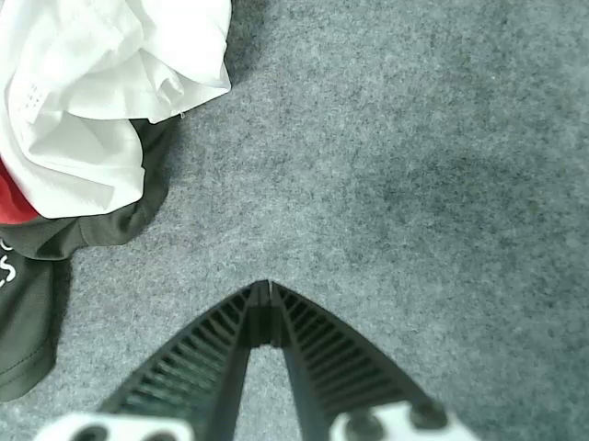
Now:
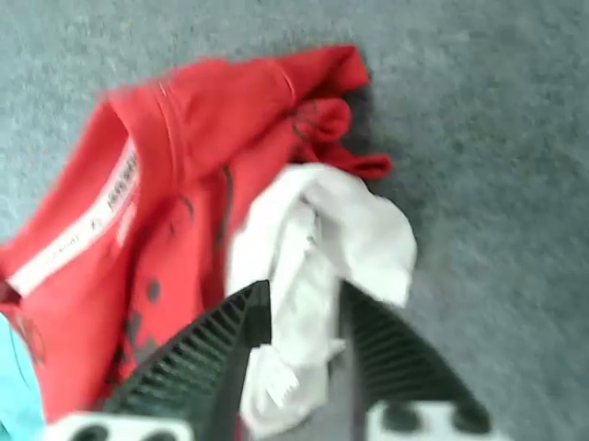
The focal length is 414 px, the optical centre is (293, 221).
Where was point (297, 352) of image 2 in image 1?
[62, 73]
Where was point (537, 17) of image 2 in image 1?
out of view
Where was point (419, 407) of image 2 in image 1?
on the gripper
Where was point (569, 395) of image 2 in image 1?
[407, 199]
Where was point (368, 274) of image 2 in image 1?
[177, 33]
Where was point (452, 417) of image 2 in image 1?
on the gripper
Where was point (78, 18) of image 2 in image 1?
out of view
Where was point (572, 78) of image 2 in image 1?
out of view
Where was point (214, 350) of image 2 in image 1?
on the gripper
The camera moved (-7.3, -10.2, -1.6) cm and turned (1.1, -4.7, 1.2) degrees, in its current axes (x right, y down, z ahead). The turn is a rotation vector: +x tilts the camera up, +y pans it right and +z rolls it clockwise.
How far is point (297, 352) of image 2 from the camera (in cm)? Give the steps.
Same point in image 1: (62, 73)
Lens distortion: small
Without the rotation = (62, 73) rotated by (-1.1, 4.7, -1.2) degrees = (103, 92)
Disparity in y = 92 - 352 = -260 px
Pixels from centre = 92 - 221 = -129 px
Depth = (focal length × move down - pixels from centre × move ahead) / disparity = (414 × (-10.2) - (-129) × (-1.6)) / (-260) = (-4222.8 - 206.4) / (-260) = -4429.2 / (-260) = 17.0 cm
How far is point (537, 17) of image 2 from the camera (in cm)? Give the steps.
Same point in image 1: out of view, so can't triangulate
Estimated depth ≈ 23.2 cm
